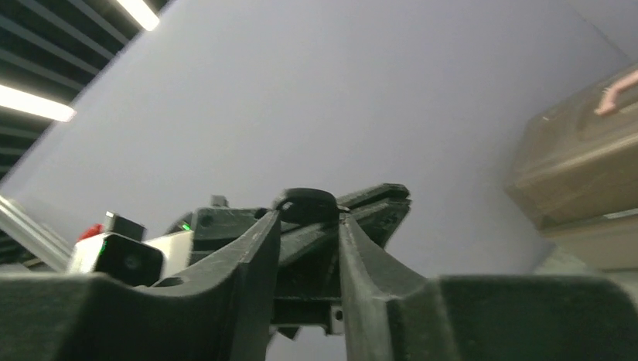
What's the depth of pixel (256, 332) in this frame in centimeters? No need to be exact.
Roughly 9 cm.

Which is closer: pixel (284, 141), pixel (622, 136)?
Pixel (622, 136).

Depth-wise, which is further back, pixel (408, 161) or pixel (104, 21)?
Pixel (104, 21).

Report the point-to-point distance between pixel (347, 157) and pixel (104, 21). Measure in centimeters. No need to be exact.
Roughly 263 cm.

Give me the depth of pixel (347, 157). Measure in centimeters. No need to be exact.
Roughly 66 cm.

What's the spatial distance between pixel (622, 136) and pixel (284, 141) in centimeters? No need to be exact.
Roughly 50 cm.

